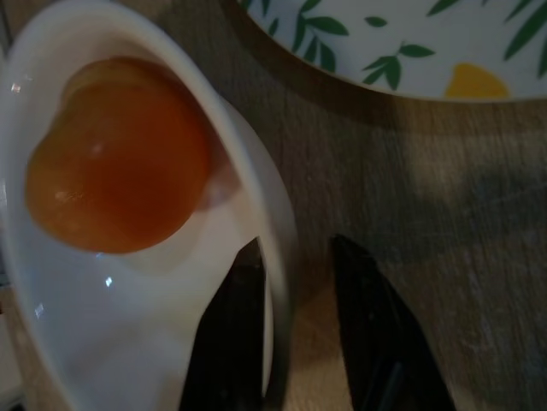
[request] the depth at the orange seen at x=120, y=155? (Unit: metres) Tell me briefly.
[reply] Roughly 0.094 m.
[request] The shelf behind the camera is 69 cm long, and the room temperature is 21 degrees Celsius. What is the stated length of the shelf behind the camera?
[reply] 69 cm
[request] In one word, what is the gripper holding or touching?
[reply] Bowl
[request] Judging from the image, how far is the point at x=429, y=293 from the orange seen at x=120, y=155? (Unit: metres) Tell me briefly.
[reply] About 0.098 m, straight-line.
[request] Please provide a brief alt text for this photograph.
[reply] Gripper at a white bowl containing a round orange object
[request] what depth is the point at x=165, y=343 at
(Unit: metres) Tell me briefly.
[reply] The point at x=165, y=343 sits about 0.153 m away.
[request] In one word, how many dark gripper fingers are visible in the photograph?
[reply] Two
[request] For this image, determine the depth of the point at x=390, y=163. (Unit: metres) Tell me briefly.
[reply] Around 0.101 m.
